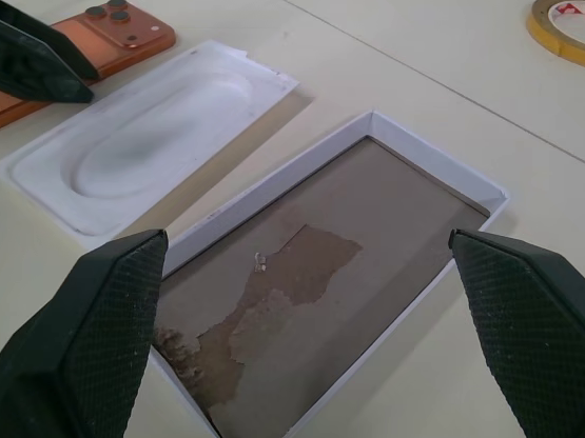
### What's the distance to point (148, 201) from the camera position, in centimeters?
The depth is 22.0 cm.

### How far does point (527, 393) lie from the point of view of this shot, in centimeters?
Point (527, 393) sits about 7.5 cm away.

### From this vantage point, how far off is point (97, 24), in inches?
Depth: 12.0 in.

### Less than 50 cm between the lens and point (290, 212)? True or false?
true

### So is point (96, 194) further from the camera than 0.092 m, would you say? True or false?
true

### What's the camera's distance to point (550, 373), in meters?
It's about 0.069 m away.

